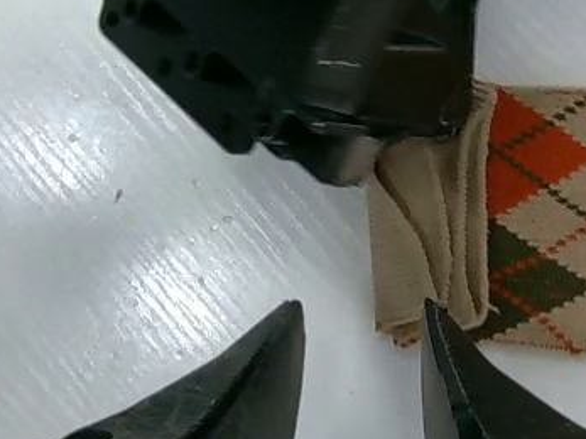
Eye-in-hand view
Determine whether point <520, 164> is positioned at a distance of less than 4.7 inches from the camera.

no

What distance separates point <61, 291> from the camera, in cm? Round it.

It's about 21 centimeters away.

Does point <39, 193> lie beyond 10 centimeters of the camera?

yes

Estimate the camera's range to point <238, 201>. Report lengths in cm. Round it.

About 20 centimeters.

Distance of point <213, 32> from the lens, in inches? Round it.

About 4 inches from the camera.

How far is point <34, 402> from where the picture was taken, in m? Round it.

0.21 meters or so.

